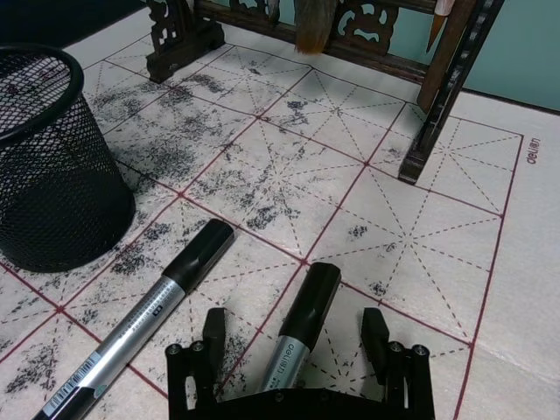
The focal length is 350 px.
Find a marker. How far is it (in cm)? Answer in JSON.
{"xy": [90, 381], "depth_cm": 15.8}
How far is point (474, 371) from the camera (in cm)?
17.1
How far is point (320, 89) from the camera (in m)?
0.329
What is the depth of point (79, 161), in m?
0.176
